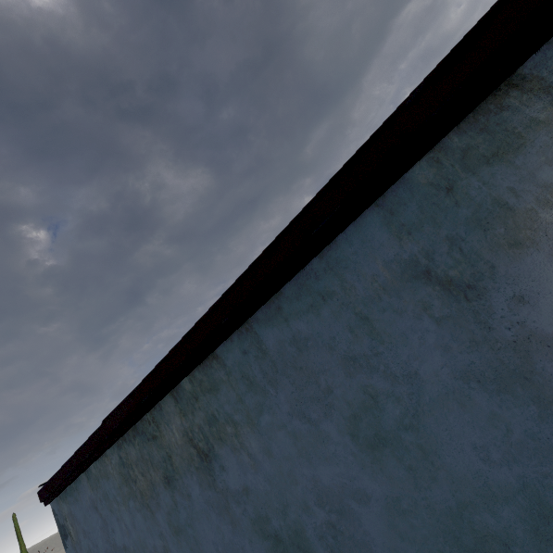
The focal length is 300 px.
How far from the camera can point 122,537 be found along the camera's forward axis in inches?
140

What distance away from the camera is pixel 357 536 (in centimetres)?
187

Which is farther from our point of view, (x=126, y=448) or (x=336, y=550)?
(x=126, y=448)

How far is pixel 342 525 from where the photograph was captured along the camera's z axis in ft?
6.33

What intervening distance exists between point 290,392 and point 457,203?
61.5 inches

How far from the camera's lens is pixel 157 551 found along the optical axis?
316 centimetres

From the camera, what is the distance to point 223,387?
246cm

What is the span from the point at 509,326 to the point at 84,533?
5.80 metres

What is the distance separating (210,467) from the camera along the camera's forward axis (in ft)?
8.55

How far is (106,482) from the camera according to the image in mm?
3697

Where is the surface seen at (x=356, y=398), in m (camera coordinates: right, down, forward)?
(0.50, 0.77, 1.83)

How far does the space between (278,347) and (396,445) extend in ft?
3.07

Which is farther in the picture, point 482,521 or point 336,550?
point 336,550

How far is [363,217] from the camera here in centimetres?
174

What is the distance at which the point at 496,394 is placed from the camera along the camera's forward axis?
1.43m

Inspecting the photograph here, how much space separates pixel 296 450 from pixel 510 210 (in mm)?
1952

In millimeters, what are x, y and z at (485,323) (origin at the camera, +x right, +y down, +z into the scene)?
(1030, 234, 1442)

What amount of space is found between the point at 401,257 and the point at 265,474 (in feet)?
6.30

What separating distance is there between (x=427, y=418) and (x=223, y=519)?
6.86ft

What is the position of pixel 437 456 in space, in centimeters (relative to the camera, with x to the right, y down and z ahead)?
(88, 98, 159)

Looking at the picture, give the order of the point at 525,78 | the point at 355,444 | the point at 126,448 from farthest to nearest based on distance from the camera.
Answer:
the point at 126,448, the point at 355,444, the point at 525,78

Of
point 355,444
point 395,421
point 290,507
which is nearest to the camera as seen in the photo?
point 395,421

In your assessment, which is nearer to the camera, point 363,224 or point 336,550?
point 363,224
